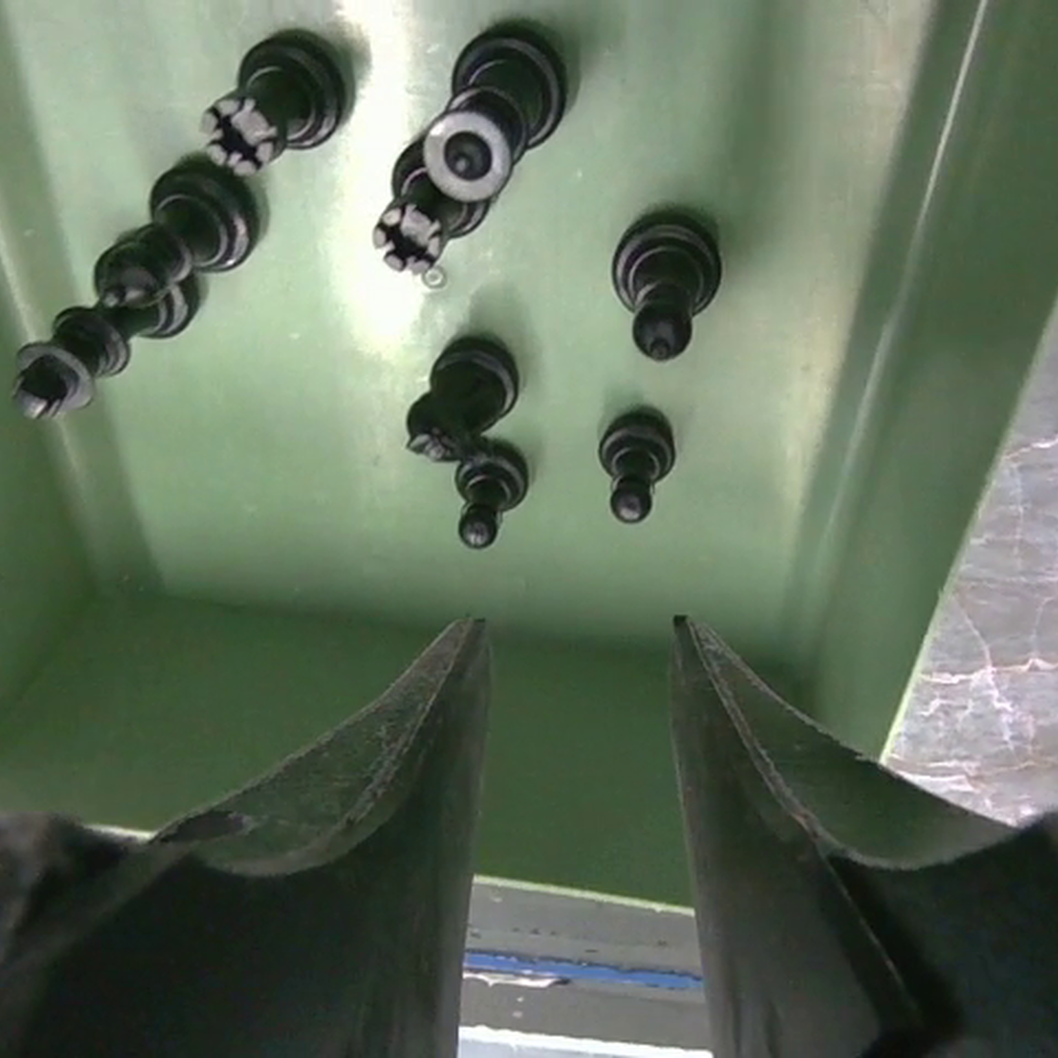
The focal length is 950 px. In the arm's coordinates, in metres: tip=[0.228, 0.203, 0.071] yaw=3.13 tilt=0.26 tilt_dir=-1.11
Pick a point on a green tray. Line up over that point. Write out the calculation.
Green tray: pixel (164, 571)
Spot straight below the gripper: (607, 479)
Error right in the picture ≈ -0.113 m
Error up in the picture ≈ -0.047 m
Picture right, in the arm's axes = (cos(yaw), sin(yaw)) = (cos(3.13), sin(3.13)) = (-1.000, 0.012)
Picture up, in the arm's axes = (-sin(yaw), cos(yaw)) = (-0.012, -1.000)
Move = error right * picture right + error up * picture up = -0.113 * (-1.000, 0.012) + (-0.047) * (-0.012, -1.000) = (0.114, 0.046) m
New position = tip + move = (0.228, 0.203) + (0.114, 0.046) = (0.342, 0.249) m
Distance to move = sqrt(0.114^2 + 0.046^2) = 0.123 m
Lined up before the move (within 0.02 m)? 0.123 >= 0.02, so no
